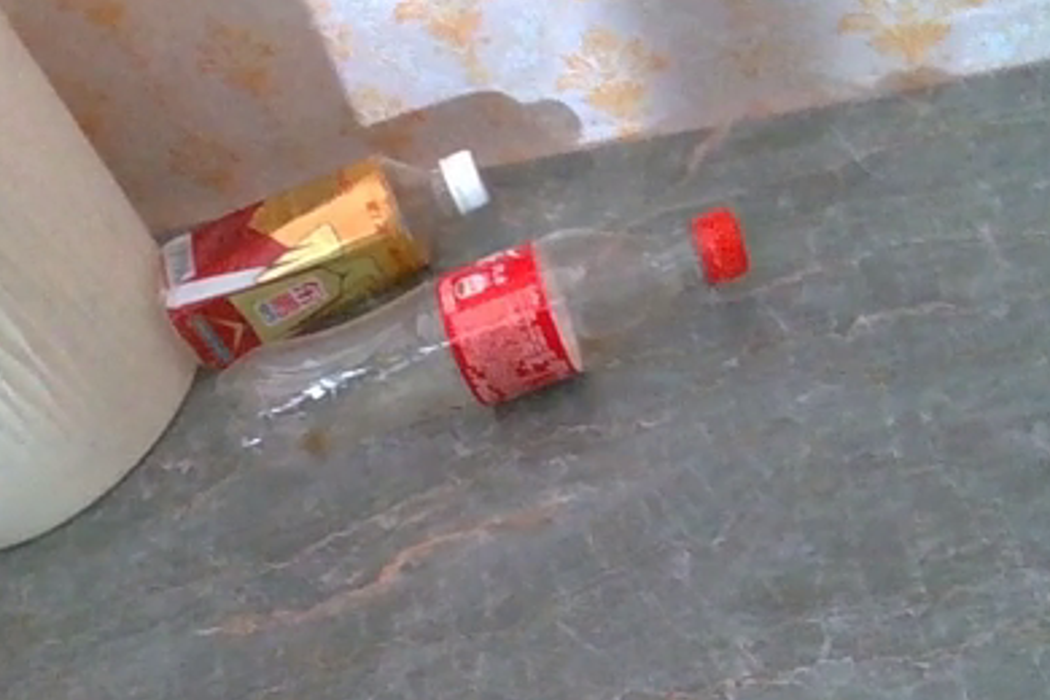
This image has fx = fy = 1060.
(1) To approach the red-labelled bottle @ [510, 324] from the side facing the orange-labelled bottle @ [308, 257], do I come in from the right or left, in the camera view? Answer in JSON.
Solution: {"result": "left"}
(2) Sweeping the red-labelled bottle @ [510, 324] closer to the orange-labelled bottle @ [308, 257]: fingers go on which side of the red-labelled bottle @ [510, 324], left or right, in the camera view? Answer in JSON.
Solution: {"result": "right"}
